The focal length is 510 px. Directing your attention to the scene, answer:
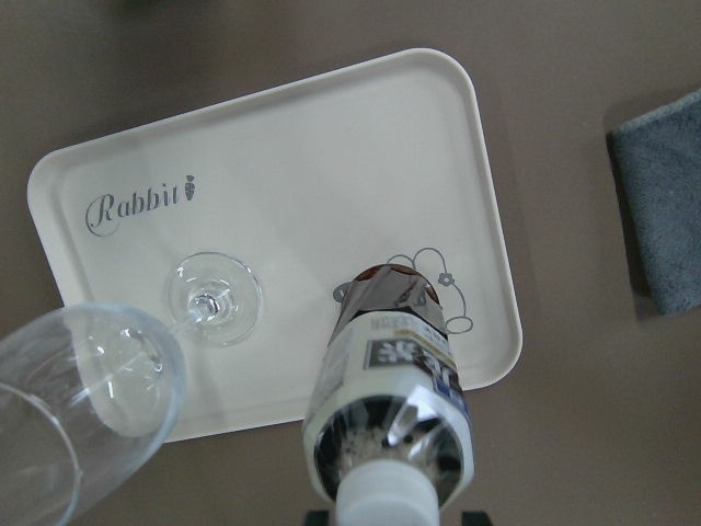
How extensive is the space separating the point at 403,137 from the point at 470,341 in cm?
14.4

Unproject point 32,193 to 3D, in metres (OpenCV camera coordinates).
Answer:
(-0.224, -0.048, 0.355)

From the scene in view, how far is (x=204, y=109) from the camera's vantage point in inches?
13.11

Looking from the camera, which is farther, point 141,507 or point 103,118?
point 141,507

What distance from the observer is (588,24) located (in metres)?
0.300

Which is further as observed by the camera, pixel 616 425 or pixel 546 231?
pixel 616 425

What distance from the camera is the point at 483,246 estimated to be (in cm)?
33.2

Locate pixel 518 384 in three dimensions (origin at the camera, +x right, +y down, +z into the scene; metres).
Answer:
(0.115, 0.085, 0.351)

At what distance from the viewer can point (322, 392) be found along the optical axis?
18.2 centimetres

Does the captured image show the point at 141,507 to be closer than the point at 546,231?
No

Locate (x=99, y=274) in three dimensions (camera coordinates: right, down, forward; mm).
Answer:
(-184, 10, 369)

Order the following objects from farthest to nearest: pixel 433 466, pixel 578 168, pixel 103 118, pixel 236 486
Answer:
pixel 236 486, pixel 103 118, pixel 578 168, pixel 433 466

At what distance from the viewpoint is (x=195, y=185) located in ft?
1.137

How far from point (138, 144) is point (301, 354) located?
0.184m

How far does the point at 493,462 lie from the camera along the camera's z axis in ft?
1.198

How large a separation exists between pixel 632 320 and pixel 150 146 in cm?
34.2

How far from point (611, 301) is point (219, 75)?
29.6cm

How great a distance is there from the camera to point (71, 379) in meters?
0.197

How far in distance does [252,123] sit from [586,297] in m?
0.248

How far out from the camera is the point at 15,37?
1.115ft

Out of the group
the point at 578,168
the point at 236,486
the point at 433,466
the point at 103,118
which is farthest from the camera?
the point at 236,486

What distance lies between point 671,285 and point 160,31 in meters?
0.360

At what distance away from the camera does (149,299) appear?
36.8 cm
